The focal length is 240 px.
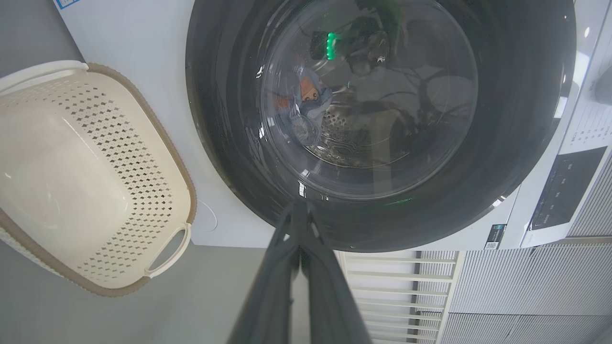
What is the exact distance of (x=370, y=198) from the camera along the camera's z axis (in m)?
0.382
